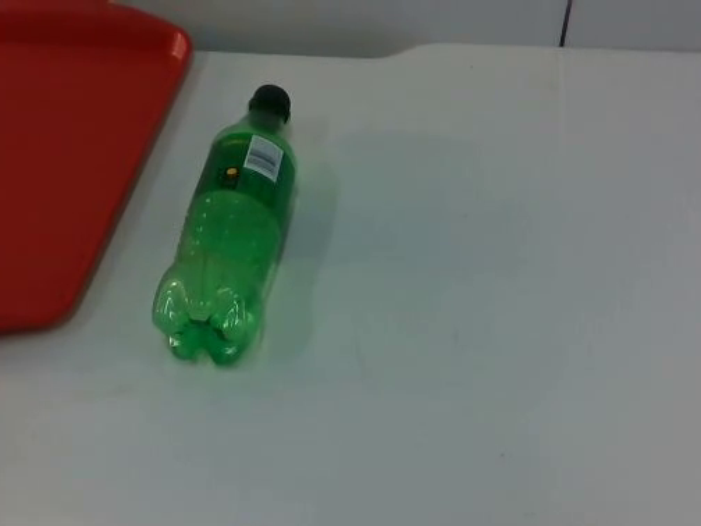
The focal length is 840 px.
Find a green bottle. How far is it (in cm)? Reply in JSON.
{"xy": [210, 292], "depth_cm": 48.3}
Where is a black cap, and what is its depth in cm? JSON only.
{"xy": [271, 100], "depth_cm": 62.3}
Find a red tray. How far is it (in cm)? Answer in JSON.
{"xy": [18, 110], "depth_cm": 68.5}
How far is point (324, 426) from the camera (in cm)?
47.7
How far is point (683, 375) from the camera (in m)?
0.492
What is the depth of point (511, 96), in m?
0.677
